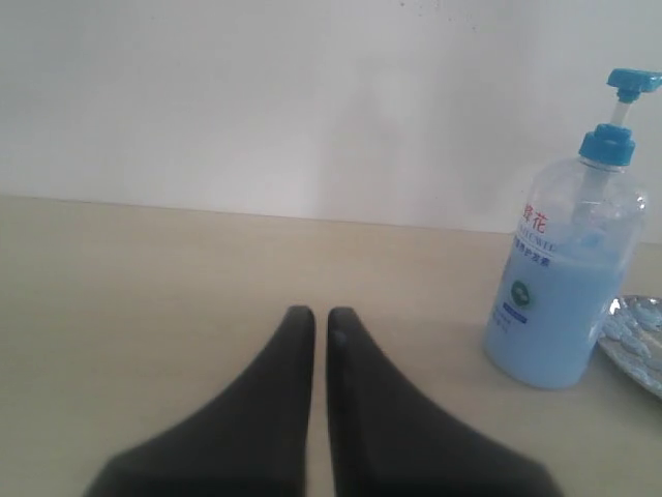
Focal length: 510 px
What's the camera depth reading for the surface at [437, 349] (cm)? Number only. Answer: 47.6
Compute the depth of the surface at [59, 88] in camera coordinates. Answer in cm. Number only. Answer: 64.0
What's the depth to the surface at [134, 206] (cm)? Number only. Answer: 70.7
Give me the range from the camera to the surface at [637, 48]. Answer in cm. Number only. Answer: 63.7
